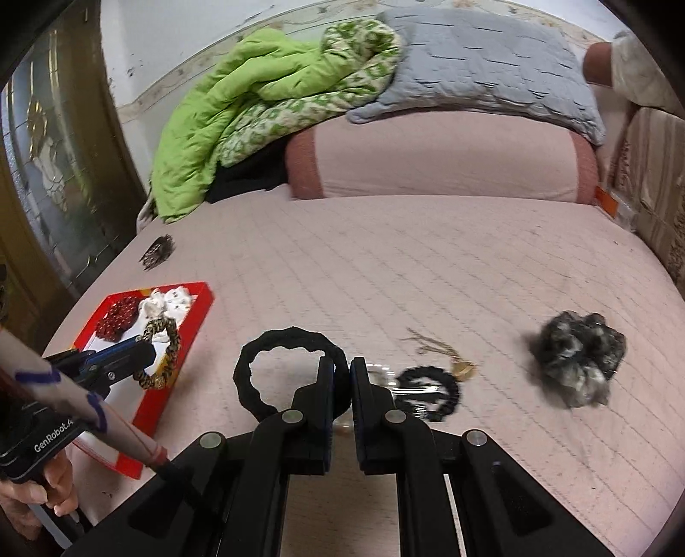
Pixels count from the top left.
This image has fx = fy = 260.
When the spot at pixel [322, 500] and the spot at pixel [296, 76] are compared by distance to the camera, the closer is the spot at pixel [322, 500].
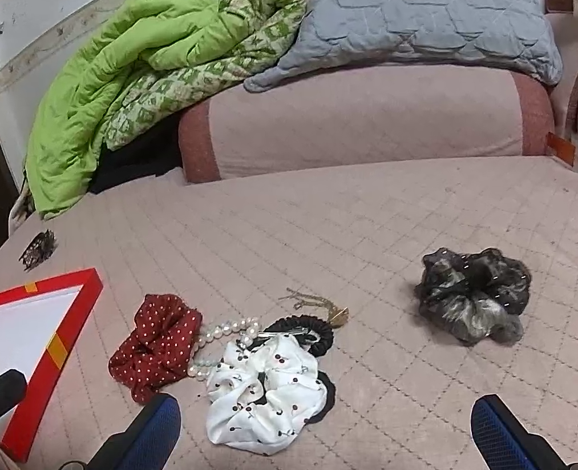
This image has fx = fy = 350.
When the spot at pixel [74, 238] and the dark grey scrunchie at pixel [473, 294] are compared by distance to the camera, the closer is the dark grey scrunchie at pixel [473, 294].
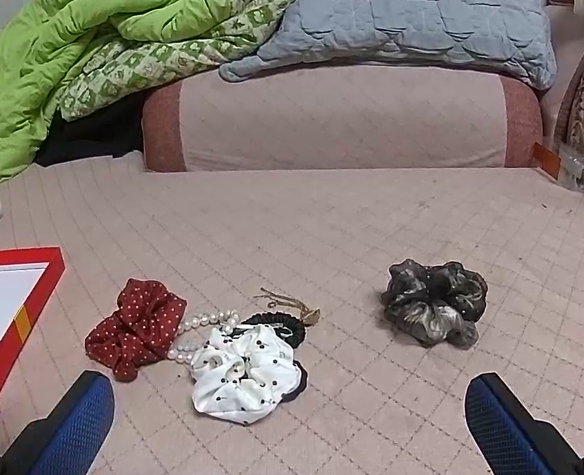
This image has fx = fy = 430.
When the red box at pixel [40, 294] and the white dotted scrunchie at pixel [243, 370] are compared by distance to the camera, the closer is the white dotted scrunchie.
